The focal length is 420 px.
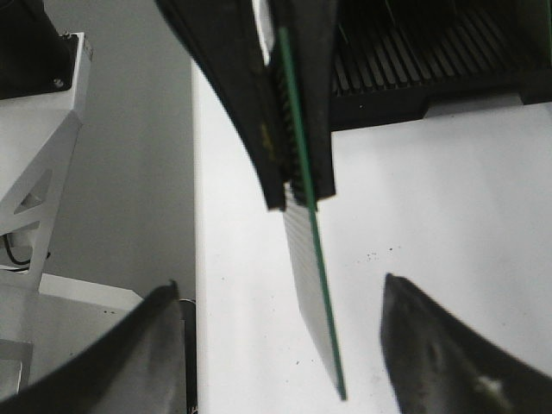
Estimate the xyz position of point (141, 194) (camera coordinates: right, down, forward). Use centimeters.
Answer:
(-35.7, -0.7, 115.7)

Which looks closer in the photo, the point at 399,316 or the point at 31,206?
the point at 399,316

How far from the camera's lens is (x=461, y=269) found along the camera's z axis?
0.296 metres

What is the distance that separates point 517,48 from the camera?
0.351m

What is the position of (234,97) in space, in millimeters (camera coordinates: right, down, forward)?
(-9, -23, 99)

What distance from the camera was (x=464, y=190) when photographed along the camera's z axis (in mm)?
328

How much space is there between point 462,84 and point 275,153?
30.2 centimetres

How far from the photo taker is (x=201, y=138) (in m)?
0.370

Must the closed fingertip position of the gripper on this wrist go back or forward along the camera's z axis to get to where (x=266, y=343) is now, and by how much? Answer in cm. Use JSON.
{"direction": "forward", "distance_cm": 16.2}

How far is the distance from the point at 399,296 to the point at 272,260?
21.2 cm

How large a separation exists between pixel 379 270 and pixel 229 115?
0.225 meters

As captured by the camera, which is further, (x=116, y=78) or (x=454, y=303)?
(x=116, y=78)

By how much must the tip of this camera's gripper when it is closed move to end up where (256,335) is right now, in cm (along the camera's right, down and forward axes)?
(-1.4, 5.9, 16.5)

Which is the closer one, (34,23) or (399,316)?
(399,316)

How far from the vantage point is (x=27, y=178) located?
0.408 meters

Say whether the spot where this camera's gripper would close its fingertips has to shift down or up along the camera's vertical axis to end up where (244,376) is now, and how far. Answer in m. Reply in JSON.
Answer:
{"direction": "down", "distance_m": 0.081}

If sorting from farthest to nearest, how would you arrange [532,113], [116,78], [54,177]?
[116,78], [54,177], [532,113]

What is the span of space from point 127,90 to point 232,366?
4.101 ft

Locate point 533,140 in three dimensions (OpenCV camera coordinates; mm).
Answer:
(210, -46, 347)

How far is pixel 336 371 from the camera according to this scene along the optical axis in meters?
0.112

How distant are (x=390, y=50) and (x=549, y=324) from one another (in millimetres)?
238

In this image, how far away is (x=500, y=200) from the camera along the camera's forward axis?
1.053 feet

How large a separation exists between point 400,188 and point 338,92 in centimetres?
9.1

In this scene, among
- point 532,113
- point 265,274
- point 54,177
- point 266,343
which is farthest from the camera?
point 54,177

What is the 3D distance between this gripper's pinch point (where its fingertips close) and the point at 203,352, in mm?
183

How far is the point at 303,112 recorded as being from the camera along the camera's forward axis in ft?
0.331

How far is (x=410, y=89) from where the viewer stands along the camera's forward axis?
34.3cm
